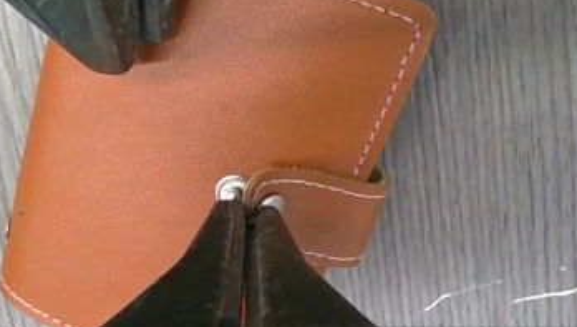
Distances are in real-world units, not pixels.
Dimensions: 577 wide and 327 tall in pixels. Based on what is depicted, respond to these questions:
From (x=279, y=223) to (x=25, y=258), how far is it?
75 millimetres

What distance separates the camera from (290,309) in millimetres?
90

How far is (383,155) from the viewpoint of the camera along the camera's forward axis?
0.17 meters

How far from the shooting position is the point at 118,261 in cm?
16.6

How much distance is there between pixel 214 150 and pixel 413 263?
60 millimetres

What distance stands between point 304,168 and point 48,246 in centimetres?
6.5

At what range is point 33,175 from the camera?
0.545 feet

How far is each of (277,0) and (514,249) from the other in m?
0.09

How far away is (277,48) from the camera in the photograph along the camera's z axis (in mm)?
145

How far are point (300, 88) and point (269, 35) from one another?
13 millimetres

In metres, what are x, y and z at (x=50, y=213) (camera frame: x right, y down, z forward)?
(-0.056, 0.012, 0.167)

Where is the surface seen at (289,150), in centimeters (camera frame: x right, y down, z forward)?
(0.0, -0.3, 15.2)

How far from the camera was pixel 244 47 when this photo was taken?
0.15 m

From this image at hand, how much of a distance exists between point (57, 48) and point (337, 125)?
65mm

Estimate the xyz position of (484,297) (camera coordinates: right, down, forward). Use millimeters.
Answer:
(49, 33, 182)

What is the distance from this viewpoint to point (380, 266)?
0.18 meters

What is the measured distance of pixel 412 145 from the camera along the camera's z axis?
0.557 ft

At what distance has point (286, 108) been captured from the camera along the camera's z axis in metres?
0.15
